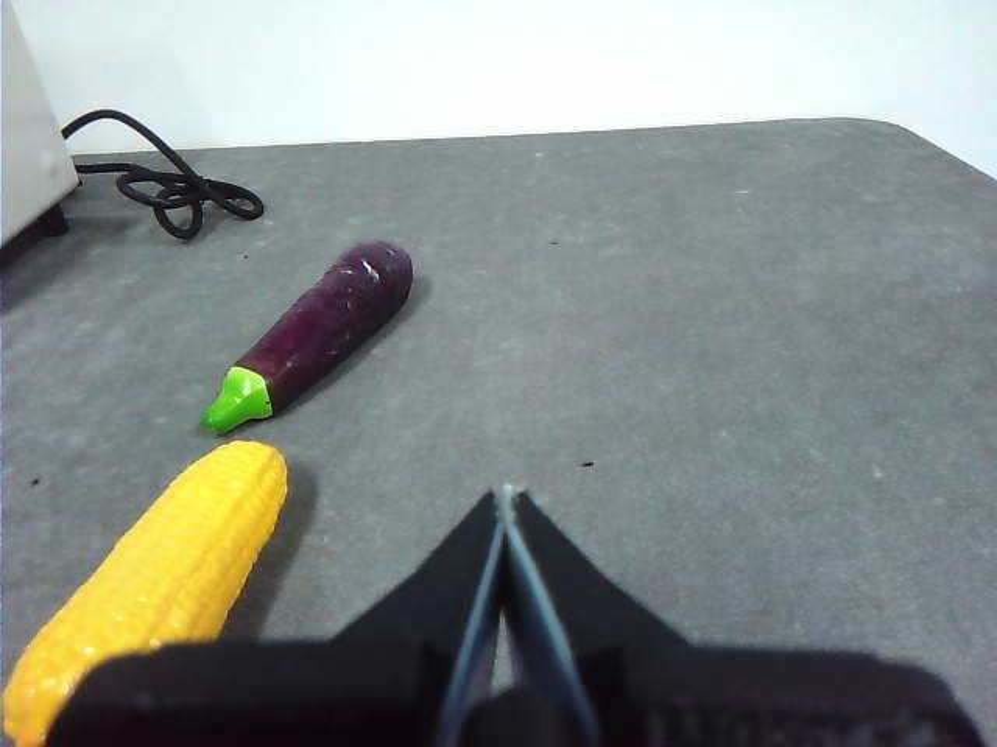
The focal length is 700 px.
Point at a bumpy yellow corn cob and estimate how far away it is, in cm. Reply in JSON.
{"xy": [167, 584], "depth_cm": 21.5}
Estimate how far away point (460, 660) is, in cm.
7.9
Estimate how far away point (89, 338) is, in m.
0.419
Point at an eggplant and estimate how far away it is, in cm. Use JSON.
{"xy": [362, 291], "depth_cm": 38.8}
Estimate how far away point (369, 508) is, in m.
0.295
